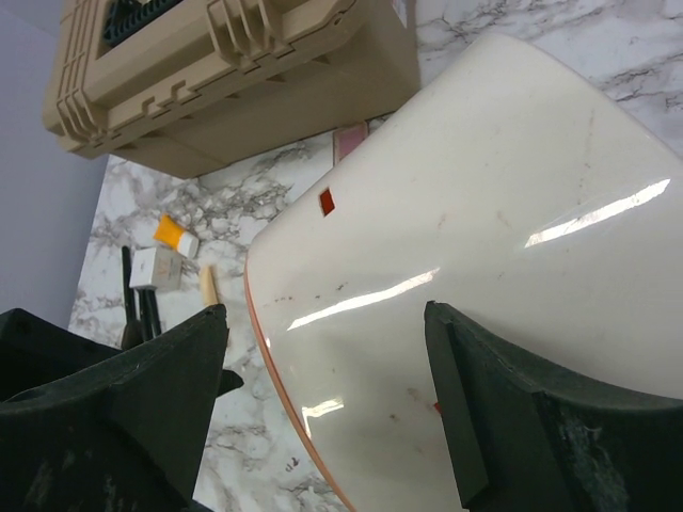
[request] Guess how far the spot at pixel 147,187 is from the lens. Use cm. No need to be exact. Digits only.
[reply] 74
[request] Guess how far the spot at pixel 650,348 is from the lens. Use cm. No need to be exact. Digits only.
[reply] 13
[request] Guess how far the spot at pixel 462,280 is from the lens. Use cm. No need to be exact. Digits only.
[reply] 15
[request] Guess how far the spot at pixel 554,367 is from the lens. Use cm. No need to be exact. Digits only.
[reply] 9
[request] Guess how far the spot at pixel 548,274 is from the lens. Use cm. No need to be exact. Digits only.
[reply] 14
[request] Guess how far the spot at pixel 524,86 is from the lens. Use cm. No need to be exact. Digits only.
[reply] 15
